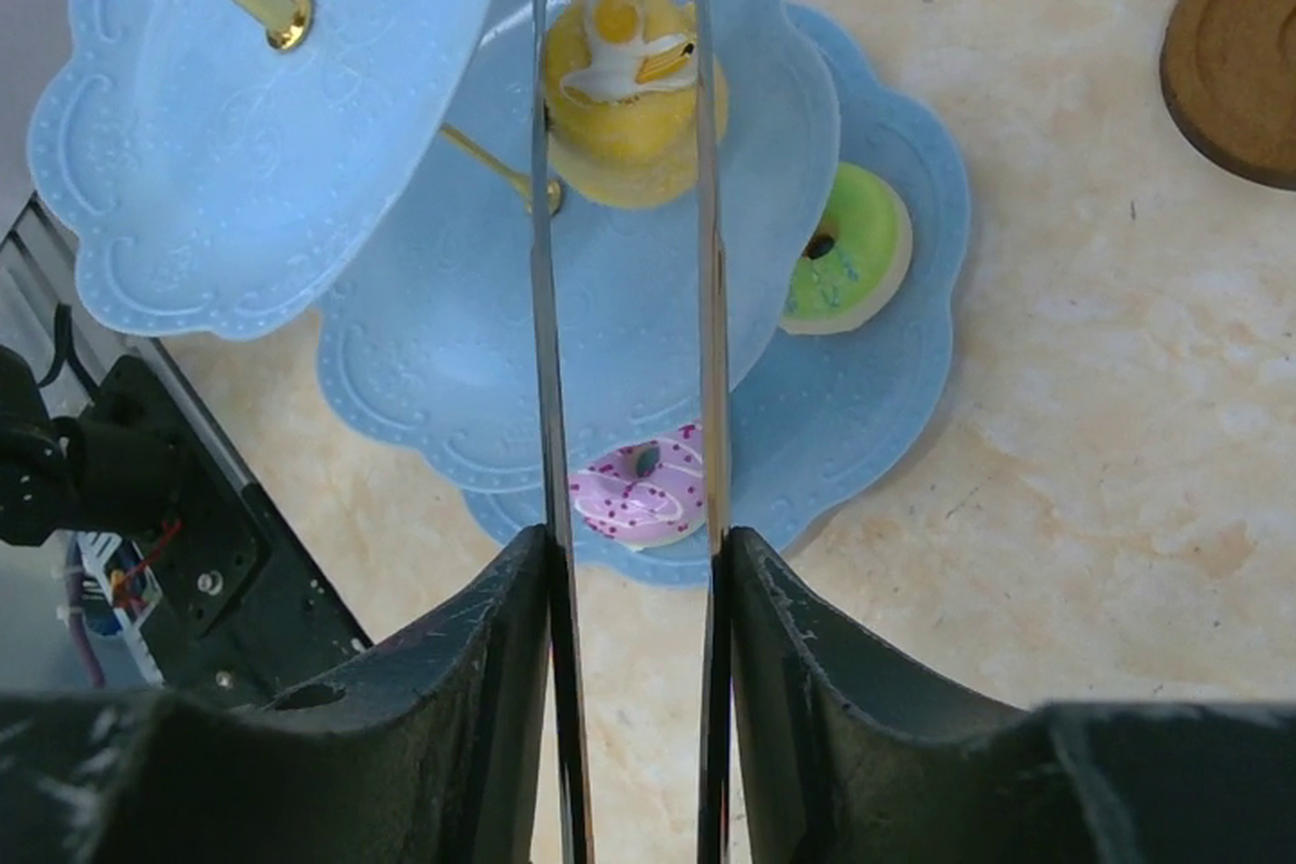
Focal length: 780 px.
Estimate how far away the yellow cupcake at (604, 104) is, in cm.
16.1
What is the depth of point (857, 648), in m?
0.09
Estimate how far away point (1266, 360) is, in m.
0.26
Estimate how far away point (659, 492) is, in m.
0.30
